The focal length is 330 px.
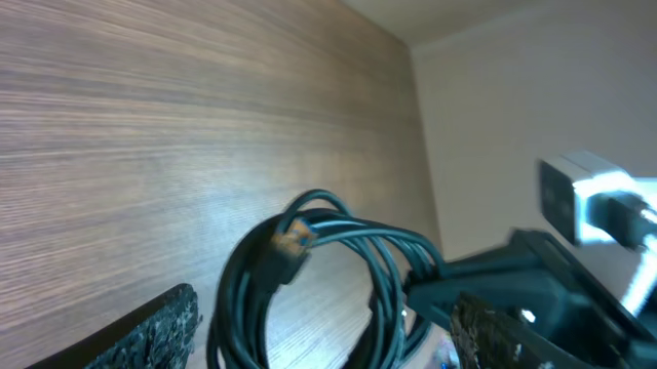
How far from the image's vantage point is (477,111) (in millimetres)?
855

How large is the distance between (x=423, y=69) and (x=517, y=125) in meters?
0.287

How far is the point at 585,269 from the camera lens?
189 millimetres

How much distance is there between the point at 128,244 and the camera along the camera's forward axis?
10.60 inches

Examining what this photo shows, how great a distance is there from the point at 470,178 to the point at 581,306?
2.485 ft

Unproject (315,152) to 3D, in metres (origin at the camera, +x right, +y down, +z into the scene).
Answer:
(-0.020, -0.050, 0.498)

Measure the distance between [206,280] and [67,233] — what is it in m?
0.125

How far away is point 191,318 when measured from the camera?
9.3 cm

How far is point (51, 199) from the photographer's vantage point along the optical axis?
9.13 inches

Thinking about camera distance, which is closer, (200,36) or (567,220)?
(567,220)

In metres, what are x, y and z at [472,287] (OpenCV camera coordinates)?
(0.081, 0.057, 0.186)

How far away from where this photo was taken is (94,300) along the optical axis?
0.804 ft

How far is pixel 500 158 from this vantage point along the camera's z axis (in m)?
0.838

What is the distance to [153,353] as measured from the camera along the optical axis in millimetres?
73

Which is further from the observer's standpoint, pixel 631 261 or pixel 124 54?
pixel 124 54

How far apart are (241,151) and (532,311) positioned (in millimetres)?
312

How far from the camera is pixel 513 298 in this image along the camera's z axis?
0.177 metres

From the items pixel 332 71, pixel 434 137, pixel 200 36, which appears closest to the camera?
pixel 200 36

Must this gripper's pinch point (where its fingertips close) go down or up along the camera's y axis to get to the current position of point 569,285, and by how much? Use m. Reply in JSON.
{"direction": "down", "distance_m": 0.019}

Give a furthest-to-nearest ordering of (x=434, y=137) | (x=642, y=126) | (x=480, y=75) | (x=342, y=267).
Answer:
(x=434, y=137) > (x=480, y=75) > (x=642, y=126) > (x=342, y=267)

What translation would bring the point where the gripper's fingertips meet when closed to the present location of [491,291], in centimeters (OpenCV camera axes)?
(9.0, 2.5, 8.6)

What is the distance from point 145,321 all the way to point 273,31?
1.491ft

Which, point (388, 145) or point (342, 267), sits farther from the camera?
point (388, 145)

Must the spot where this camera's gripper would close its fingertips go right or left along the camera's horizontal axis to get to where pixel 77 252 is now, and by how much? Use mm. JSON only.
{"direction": "left", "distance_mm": 183}

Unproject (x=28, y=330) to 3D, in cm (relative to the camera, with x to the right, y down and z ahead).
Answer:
(-19.5, 9.4, 21.4)

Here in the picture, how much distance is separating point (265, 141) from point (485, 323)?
0.368m

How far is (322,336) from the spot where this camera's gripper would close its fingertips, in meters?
0.403
